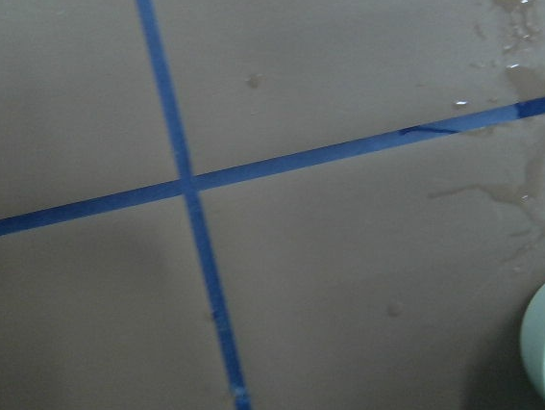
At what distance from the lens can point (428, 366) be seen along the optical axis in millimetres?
281

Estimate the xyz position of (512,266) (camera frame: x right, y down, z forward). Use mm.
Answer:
(151, 38, 279)

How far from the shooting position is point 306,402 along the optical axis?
0.924ft

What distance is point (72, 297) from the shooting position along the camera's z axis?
281mm

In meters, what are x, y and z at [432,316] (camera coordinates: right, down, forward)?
(0.100, 0.070, 0.280)

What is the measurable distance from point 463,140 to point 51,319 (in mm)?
281

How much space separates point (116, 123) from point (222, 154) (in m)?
0.07

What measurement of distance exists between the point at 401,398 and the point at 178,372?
0.462 ft

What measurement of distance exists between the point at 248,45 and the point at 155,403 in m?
0.23

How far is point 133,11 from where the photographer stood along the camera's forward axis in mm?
276

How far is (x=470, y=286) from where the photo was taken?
0.28 m

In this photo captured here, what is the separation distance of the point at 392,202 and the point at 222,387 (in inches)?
6.18

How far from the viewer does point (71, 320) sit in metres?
0.28

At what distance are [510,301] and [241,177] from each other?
0.612 feet

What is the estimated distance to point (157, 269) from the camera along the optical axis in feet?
0.92

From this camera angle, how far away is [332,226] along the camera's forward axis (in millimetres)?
279

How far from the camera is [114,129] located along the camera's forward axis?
0.915 feet

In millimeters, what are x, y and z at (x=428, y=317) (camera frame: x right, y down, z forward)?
(98, 70, 280)
